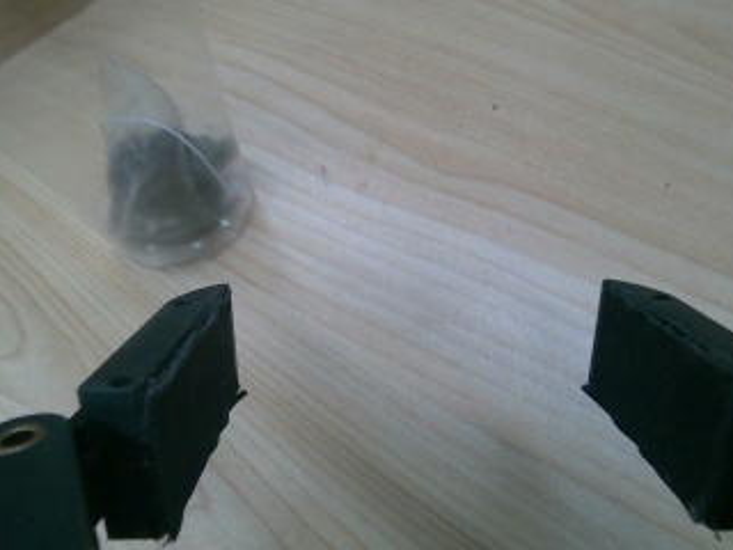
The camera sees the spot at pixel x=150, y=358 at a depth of 7 cm.
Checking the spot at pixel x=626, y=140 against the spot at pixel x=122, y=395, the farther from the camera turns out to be the spot at pixel x=626, y=140.
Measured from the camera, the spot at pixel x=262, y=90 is 20 cm away.
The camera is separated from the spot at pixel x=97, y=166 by 18 cm.
